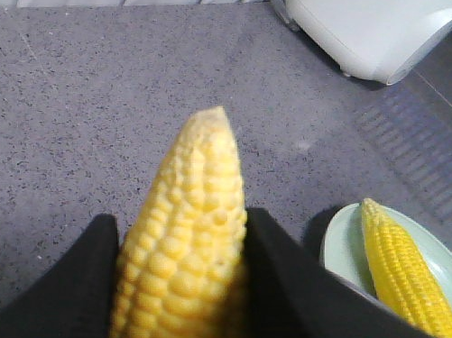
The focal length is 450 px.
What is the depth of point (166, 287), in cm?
9.3
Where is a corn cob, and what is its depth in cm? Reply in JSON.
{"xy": [408, 287], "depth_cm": 34.8}
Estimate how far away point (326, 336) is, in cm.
6.6
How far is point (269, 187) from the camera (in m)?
0.417
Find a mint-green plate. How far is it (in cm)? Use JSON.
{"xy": [344, 257], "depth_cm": 38.6}
